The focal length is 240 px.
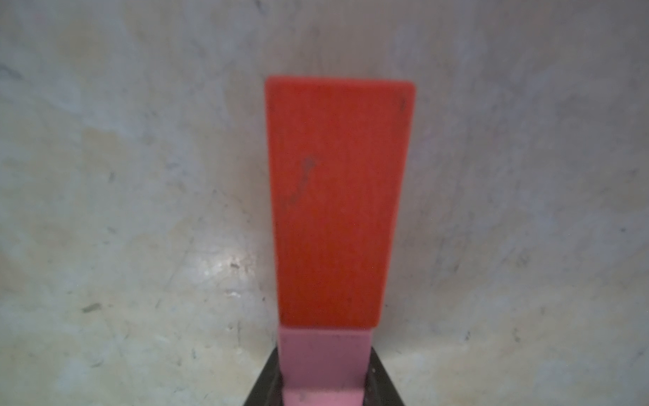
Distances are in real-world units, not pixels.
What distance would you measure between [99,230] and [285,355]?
0.066 m

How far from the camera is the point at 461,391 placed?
10.2cm

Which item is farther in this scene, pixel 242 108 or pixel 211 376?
pixel 211 376

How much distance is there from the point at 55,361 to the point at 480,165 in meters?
0.165

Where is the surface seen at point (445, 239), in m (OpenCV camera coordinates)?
(0.038, 0.011, 0.074)

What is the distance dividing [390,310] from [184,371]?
0.085 m

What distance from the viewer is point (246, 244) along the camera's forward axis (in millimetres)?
73

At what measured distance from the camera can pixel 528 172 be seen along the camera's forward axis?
6.6cm

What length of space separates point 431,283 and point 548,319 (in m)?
0.050

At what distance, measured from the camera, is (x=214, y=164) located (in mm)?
64

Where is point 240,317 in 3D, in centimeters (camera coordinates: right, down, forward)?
(-3.0, 3.8, 8.4)

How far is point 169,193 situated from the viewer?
67mm

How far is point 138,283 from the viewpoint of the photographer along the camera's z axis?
0.078 metres

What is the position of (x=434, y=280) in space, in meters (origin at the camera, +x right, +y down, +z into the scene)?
(0.037, 0.025, 0.079)

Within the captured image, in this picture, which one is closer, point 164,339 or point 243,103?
point 243,103

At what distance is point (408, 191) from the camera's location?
6.8 centimetres

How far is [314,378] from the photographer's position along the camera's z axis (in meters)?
0.075

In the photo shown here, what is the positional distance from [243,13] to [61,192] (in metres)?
0.067

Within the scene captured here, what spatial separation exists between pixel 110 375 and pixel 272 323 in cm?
7.3

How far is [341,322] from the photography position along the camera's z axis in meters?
0.067

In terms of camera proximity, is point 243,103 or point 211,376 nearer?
point 243,103
